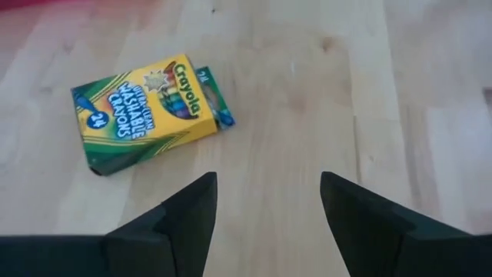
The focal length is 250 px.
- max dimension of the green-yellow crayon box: 11.9 cm
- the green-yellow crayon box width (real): 7.4 cm
